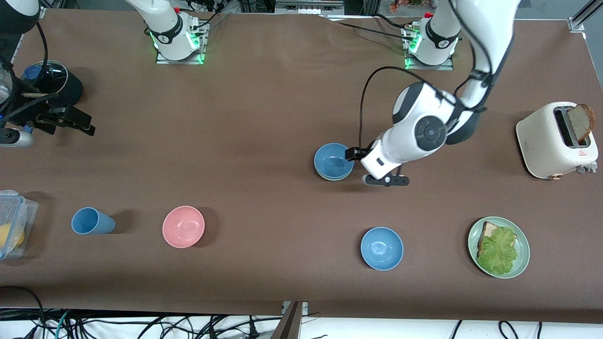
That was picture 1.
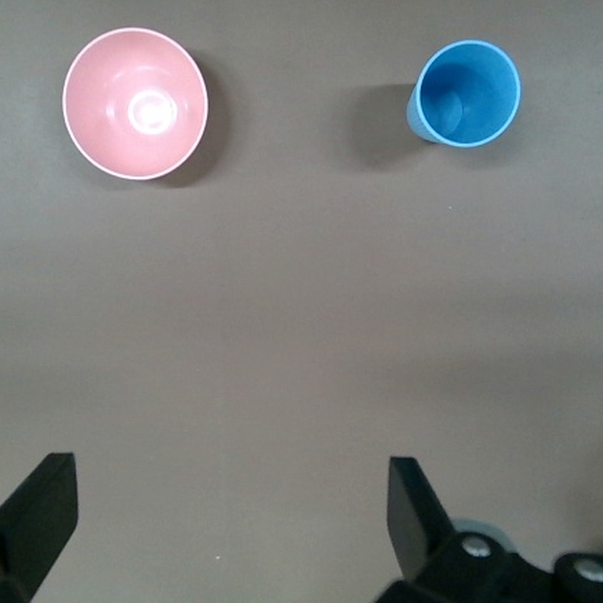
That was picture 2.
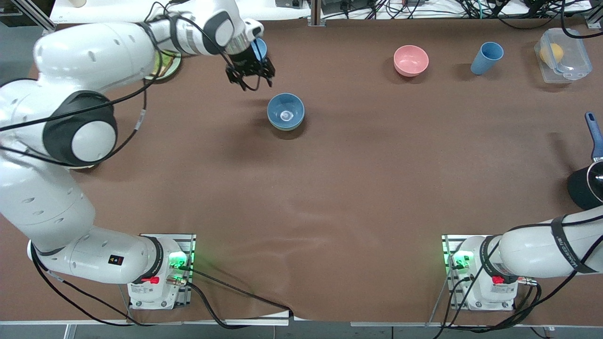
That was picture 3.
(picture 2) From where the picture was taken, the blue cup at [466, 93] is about 50.4 centimetres away.
